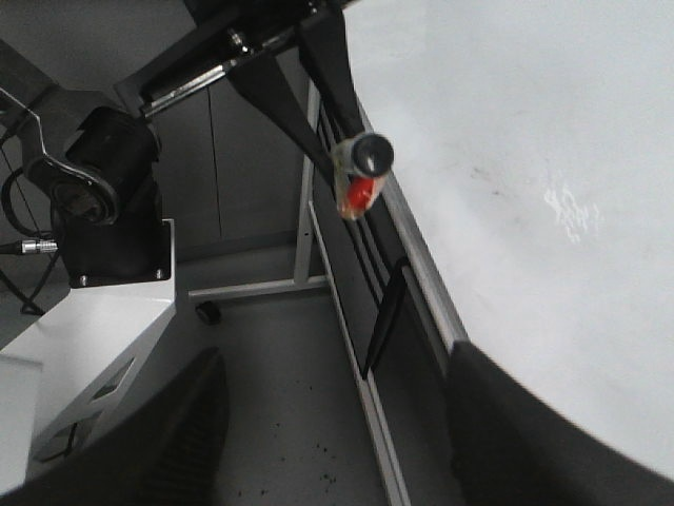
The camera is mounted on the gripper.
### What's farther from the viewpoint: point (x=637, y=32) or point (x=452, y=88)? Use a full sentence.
Of point (x=637, y=32) and point (x=452, y=88), the one with the larger depth is point (x=452, y=88).

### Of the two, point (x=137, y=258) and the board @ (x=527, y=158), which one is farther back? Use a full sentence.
In terms of distance to the camera, between point (x=137, y=258) and the board @ (x=527, y=158) the larger belongs to point (x=137, y=258).

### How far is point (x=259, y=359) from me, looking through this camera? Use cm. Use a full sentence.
Relative to the camera, point (x=259, y=359) sits at a depth of 126.8 cm.

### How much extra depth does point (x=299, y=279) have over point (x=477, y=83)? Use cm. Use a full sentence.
From the viewpoint, point (x=299, y=279) is farther than point (x=477, y=83) by approximately 86.6 cm.

